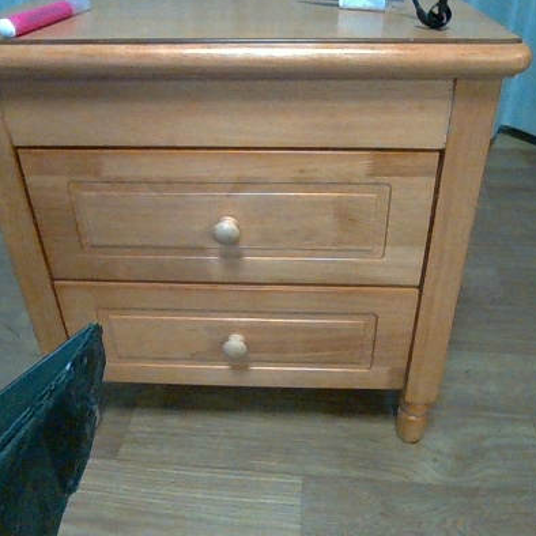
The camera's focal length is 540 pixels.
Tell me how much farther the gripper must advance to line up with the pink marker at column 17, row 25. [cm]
38.2 cm
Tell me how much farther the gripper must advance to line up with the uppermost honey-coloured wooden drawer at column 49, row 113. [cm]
36.7 cm
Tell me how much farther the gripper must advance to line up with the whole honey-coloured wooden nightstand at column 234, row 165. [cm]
35.9 cm
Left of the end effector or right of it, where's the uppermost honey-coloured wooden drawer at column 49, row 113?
left
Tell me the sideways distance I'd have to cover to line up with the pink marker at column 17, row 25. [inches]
left by 8.6 in
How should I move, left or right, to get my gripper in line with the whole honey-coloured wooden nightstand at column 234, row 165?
left
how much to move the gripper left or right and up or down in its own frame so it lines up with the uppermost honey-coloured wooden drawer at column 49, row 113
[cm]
left by 20.0 cm / down by 8.5 cm
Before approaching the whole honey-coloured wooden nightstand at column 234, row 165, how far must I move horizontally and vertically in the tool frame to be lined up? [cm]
left by 4.3 cm / down by 13.0 cm
